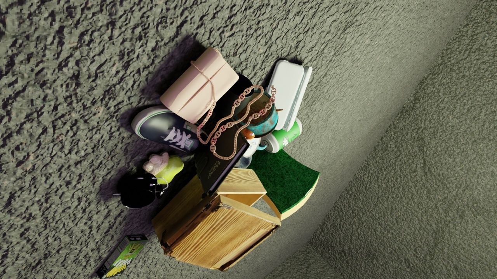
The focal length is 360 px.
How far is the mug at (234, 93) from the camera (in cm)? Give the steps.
Opposite edges: (248, 78), (219, 118)
Physical size ≈ 12.3 cm
Size in pixels = sqrt((248 - 219)^2 + (118 - 78)^2) = 49 px
Depth = focal length * physical size / size in pixels = 360 * 12.3 / 49 = 90.4 cm
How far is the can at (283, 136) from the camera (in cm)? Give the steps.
Opposite edges: (261, 144), (300, 122)
Physical size ≈ 15.7 cm
Size in pixels = sqrt((300 - 261)^2 + (144 - 122)^2) = 45 px
Depth = focal length * physical size / size in pixels = 360 * 15.7 / 45 = 125.6 cm
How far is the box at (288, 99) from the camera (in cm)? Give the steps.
Opposite edges: (297, 64), (274, 129)
Physical size ≈ 20.6 cm
Size in pixels = sqrt((297 - 274)^2 + (129 - 64)^2) = 69 px
Depth = focal length * physical size / size in pixels = 360 * 20.6 / 69 = 107.5 cm
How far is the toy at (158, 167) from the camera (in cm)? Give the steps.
Opposite edges: (181, 159), (157, 183)
Physical size ≈ 8.5 cm
Size in pixels = sqrt((181 - 157)^2 + (183 - 159)^2) = 34 px
Depth = focal length * physical size / size in pixels = 360 * 8.5 / 34 = 90.0 cm
